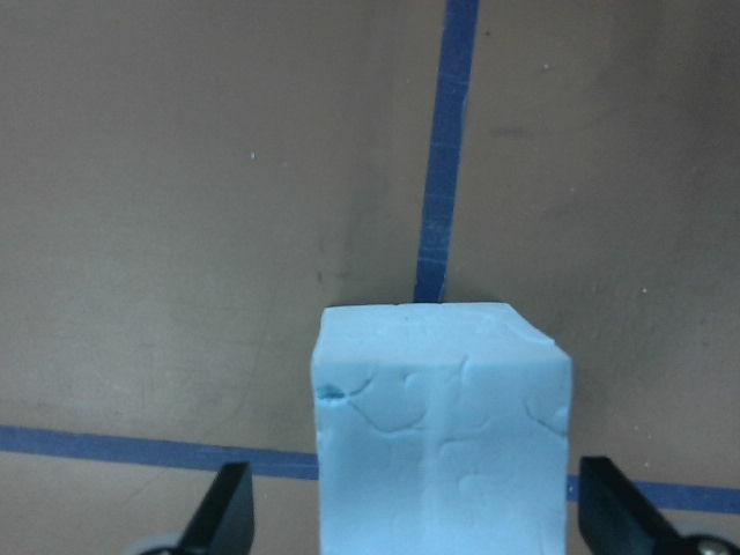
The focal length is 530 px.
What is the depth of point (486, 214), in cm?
17.3
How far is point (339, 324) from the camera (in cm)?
14.9
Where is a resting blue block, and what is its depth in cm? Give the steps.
Position in the image: (443, 399)
Endpoints: (317, 428), (565, 428)
Size in pixels = 565 - 317 = 248 px
Physical size: about 5.7 cm
Distance = focal length * physical size / size in pixels = 530 * 5.7 / 248 = 12.2 cm
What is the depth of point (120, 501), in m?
0.191
